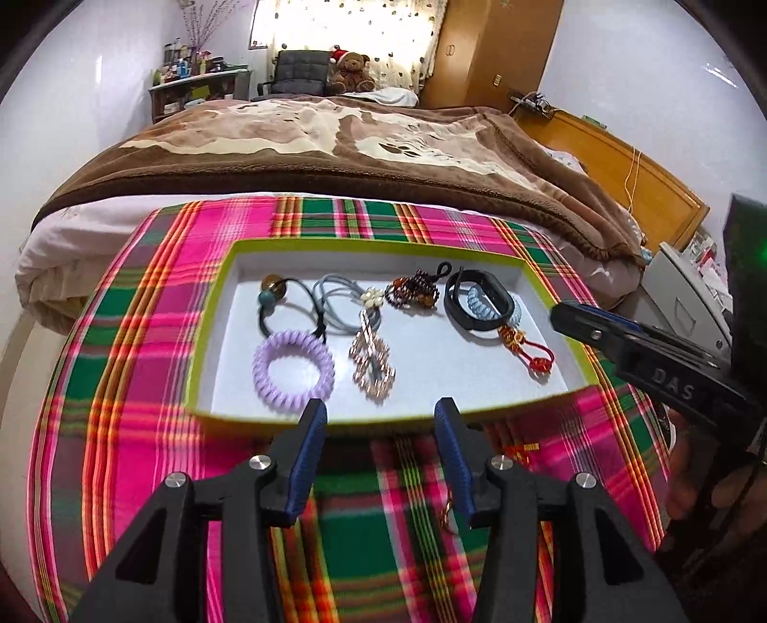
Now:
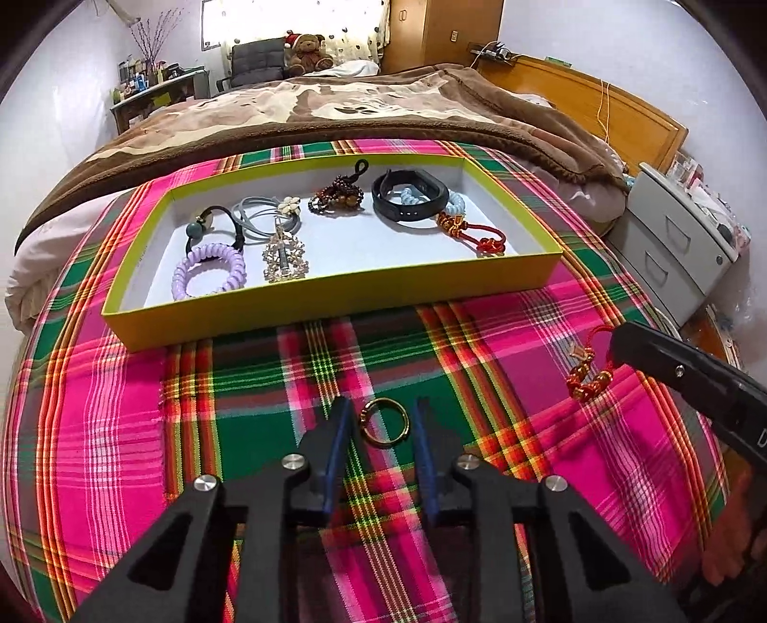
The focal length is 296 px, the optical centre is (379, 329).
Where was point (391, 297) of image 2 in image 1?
[470, 421]
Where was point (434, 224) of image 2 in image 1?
[497, 335]
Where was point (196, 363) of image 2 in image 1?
hidden
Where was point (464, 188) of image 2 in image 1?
[518, 287]
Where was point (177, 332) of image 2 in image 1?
[274, 434]
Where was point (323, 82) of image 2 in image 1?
[364, 106]
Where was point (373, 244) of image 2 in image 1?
[450, 355]
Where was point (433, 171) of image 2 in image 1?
[498, 273]
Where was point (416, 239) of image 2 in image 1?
[483, 353]
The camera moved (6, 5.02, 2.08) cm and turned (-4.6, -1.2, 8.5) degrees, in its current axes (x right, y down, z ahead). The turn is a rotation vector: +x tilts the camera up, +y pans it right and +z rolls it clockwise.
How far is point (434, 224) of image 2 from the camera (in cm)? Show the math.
Match in image 1: (497, 335)
Lens distortion: small
Corrected for the turn = (497, 335) rotated by (4.6, 1.2, -8.5) degrees = (503, 293)
Parallax in x = 503 - 434 = 69 px
Pixels from centre = 503 - 379 = 124 px
Depth = (focal length × move right - pixels from centre × move ahead) / parallax = (296 × 6 - 124 × 2.08) / 69 = (1776 - 257.92) / 69 = 1518.08 / 69 = 22.0 cm
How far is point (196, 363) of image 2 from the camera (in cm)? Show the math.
Match in image 1: hidden, so can't triangulate
Estimated depth ≈ 13.1 cm
